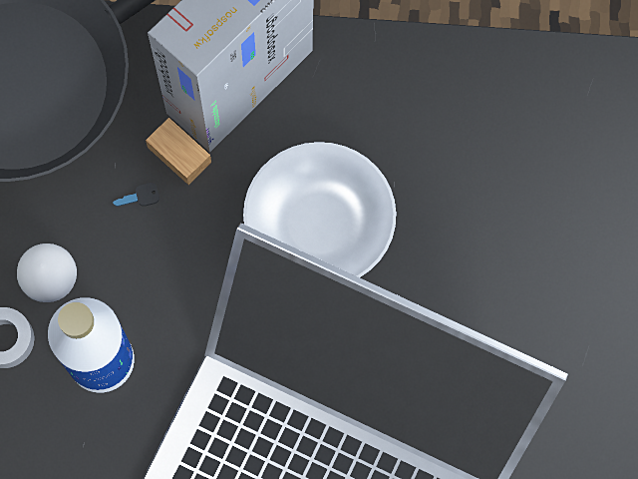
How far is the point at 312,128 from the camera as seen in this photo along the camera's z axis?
1.522 metres

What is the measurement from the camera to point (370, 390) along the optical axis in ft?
4.520

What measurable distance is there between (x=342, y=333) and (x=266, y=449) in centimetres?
15.7

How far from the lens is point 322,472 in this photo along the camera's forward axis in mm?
1410

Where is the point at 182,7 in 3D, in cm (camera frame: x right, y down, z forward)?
(-12.3, -21.0, 133.7)

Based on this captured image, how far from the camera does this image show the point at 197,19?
133.4 cm

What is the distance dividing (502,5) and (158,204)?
114.7 centimetres

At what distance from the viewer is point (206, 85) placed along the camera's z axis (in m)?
1.357

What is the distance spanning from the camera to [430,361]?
4.320ft

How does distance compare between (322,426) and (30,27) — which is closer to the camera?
(322,426)

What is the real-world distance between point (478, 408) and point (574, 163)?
31.7cm

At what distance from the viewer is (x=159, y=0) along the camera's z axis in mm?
2472

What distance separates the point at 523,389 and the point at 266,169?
14.05 inches

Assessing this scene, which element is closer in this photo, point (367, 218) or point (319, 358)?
point (319, 358)

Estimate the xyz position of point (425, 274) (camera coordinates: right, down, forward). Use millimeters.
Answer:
(107, 36, 1480)

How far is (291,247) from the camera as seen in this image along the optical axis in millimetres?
1297

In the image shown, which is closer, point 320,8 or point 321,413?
point 321,413

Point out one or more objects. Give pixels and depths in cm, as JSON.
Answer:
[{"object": "bowl", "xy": [324, 205], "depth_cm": 149.5}, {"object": "box", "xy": [226, 59], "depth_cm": 135.0}]
